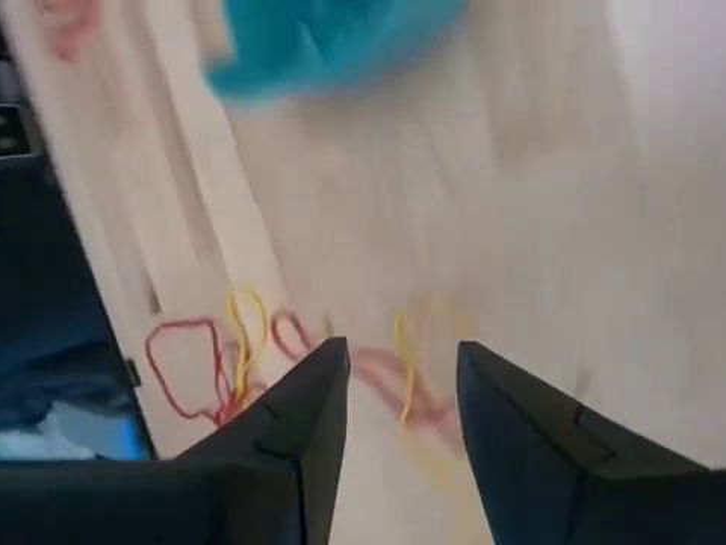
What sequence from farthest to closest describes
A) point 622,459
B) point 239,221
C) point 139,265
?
point 139,265 > point 239,221 > point 622,459

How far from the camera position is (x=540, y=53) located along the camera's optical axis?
0.574ft

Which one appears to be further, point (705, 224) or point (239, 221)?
point (239, 221)

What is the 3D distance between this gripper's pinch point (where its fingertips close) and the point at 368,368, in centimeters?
15.9

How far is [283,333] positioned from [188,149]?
129 mm

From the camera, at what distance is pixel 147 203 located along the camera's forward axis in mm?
345

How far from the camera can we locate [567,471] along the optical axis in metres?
0.06

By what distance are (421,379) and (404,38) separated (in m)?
0.15

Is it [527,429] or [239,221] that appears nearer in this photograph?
[527,429]

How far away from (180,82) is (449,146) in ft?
0.58

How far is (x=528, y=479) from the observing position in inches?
2.83

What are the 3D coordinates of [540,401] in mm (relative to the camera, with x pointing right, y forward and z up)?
(28, 76, -20)

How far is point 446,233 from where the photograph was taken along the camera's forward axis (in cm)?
21.6

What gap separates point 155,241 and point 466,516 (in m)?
0.27

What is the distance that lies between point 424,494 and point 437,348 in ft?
0.29

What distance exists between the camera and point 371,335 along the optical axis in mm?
257

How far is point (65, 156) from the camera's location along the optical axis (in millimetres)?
397

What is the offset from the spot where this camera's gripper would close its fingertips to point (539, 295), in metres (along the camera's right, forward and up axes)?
(0.062, 0.090, 0.010)

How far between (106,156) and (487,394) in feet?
1.19

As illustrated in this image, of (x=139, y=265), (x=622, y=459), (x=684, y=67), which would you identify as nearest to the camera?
(x=622, y=459)

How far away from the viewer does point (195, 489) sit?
0.113 feet

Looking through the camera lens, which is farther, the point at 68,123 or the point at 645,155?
the point at 68,123

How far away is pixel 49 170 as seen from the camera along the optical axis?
1.381ft

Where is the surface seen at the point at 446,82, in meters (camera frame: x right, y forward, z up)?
(0.034, 0.197, 0.076)

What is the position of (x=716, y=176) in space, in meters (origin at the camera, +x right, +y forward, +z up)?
(0.112, 0.155, 0.030)

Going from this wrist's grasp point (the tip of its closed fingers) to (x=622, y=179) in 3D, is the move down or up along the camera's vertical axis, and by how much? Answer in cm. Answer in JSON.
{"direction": "up", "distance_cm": 5.2}

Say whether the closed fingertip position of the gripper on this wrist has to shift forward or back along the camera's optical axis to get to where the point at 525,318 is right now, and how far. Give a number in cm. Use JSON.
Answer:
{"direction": "forward", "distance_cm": 9.6}
